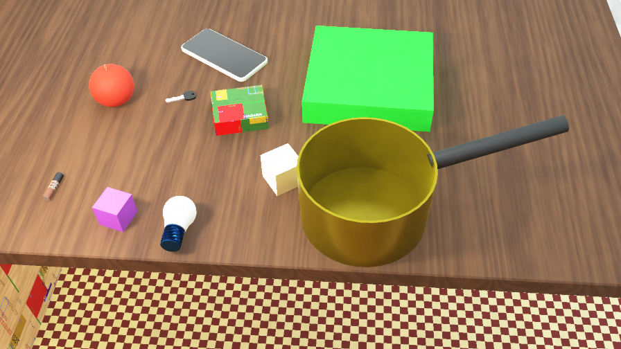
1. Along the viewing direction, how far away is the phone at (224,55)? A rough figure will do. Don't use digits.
One thousand sixty-seven millimetres.
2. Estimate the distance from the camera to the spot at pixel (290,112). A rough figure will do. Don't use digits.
Nine hundred eighty-seven millimetres.
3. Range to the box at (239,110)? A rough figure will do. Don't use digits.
Nine hundred fifty-three millimetres.
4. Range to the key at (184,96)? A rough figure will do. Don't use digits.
One thousand nine millimetres.
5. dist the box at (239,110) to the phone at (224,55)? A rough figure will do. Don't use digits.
One hundred fifty-seven millimetres.
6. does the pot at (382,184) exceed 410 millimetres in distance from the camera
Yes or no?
Yes.
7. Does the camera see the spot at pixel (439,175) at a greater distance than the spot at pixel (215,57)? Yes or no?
No.
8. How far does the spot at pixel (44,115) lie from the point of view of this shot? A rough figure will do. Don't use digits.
Nine hundred ninety-two millimetres.
